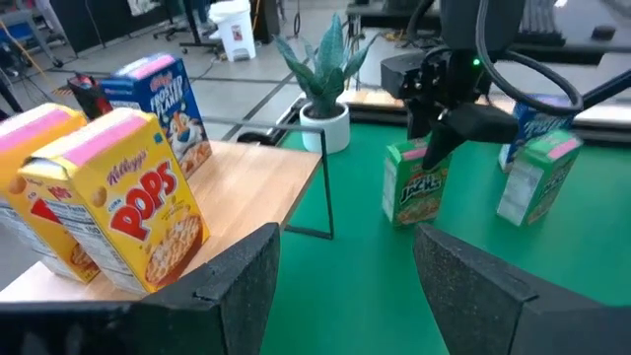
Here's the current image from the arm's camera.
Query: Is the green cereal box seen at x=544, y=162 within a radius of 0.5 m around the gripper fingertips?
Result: Yes.
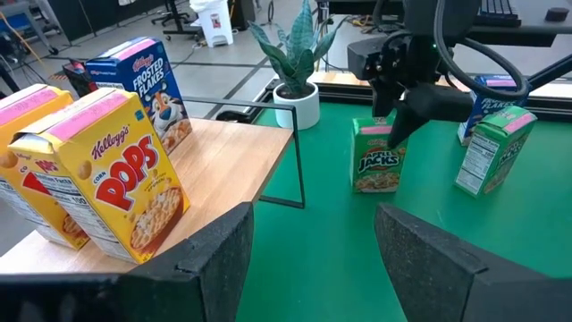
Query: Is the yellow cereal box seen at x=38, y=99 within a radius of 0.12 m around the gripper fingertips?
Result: No.
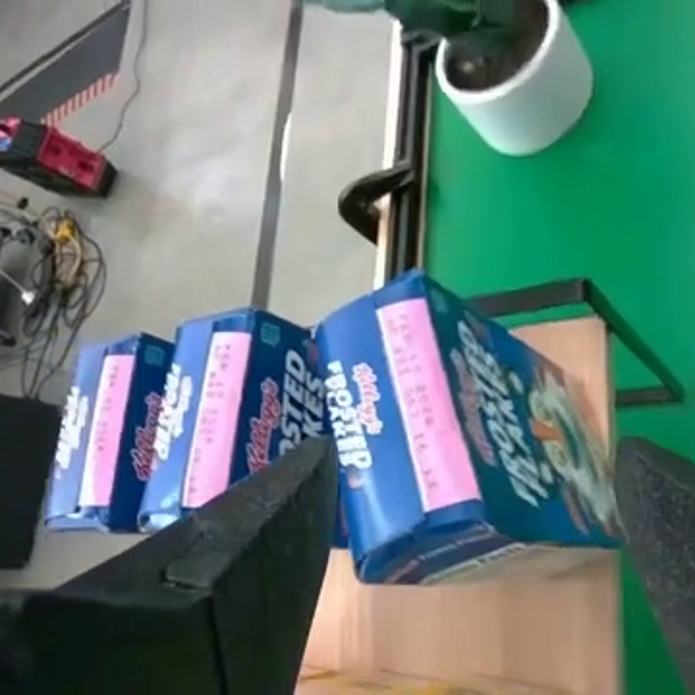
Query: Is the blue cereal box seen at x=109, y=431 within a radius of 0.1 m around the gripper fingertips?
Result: No.
